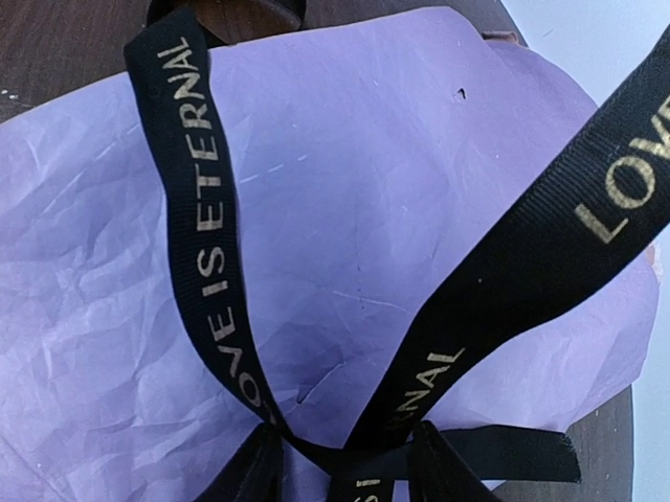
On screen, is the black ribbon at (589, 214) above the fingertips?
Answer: yes
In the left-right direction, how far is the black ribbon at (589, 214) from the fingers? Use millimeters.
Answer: 44 to the right
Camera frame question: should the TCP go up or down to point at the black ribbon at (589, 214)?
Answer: up
